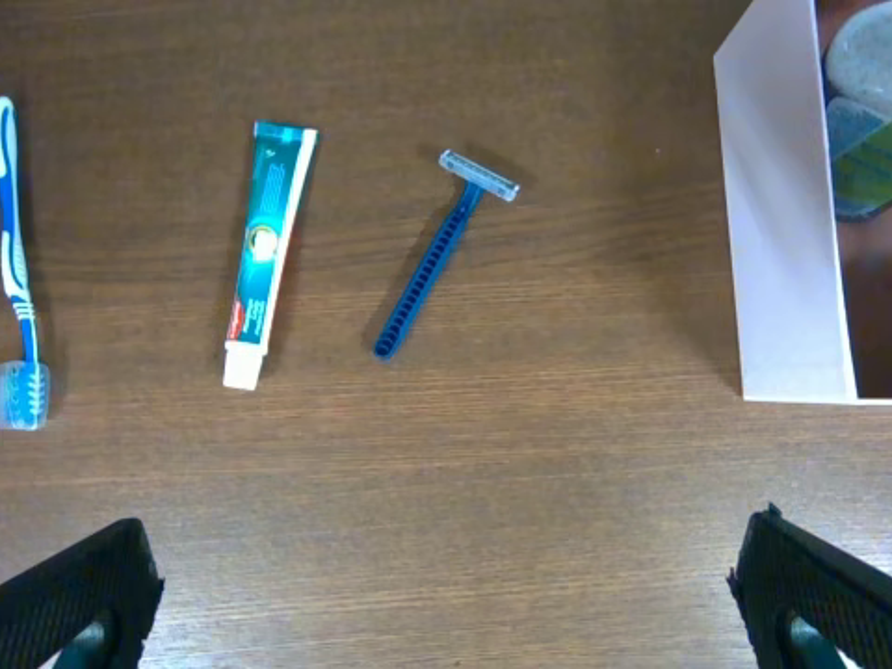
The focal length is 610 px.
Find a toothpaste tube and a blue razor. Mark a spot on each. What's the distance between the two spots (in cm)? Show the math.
Toothpaste tube: pixel (287, 142), depth ≈ 32.9 cm
Blue razor: pixel (484, 183), depth ≈ 31.8 cm
Gap in the image plane ≈ 11.0 cm
Depth gap = 32.9 - 31.8 = 1.1 cm
Straight-line distance = sqrt(gap in the image plane^2 + depth gap^2) = sqrt(11.0^2 + 1.1^2) = 11.1 cm
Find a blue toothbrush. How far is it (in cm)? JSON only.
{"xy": [23, 374], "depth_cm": 31.7}
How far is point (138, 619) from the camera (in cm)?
9.1
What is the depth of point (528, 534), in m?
0.310
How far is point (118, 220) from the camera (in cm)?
33.7
